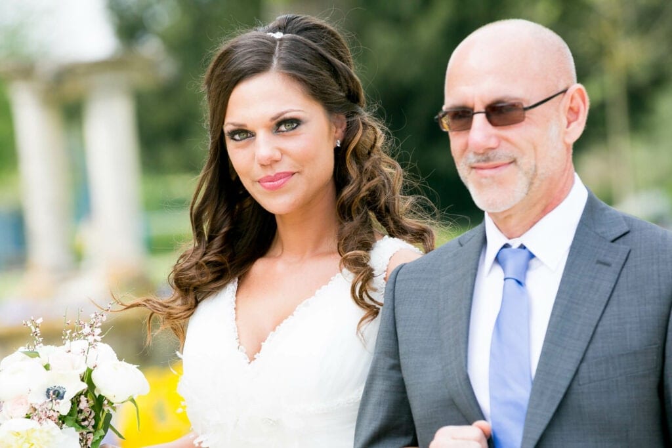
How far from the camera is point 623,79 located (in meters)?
23.2

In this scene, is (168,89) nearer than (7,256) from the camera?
Yes

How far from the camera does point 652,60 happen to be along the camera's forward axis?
2364cm

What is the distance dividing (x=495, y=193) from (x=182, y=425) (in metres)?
4.24

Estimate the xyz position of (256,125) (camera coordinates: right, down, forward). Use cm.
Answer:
(-32, -40, 349)

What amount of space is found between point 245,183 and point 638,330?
5.99 ft

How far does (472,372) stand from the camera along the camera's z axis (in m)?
2.51

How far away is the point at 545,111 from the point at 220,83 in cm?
164

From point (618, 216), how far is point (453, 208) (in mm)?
17037

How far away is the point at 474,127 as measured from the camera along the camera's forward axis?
2469 mm

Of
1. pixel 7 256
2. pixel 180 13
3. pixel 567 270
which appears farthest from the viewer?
pixel 7 256

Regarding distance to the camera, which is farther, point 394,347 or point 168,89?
point 168,89

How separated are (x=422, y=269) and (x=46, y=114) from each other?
11.2m

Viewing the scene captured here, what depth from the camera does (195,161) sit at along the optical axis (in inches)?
814

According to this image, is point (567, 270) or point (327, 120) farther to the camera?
point (327, 120)

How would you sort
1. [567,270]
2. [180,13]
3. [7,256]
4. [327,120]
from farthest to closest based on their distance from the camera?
[7,256] > [180,13] > [327,120] > [567,270]

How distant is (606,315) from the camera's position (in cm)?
232

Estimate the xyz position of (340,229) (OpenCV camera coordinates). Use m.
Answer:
(0.02, 0.02, 3.77)

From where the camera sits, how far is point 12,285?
2581 cm

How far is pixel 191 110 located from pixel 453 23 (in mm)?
7964

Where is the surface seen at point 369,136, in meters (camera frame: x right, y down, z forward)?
(0.15, -0.39, 3.86)

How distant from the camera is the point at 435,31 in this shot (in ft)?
53.2

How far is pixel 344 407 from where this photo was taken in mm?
3461
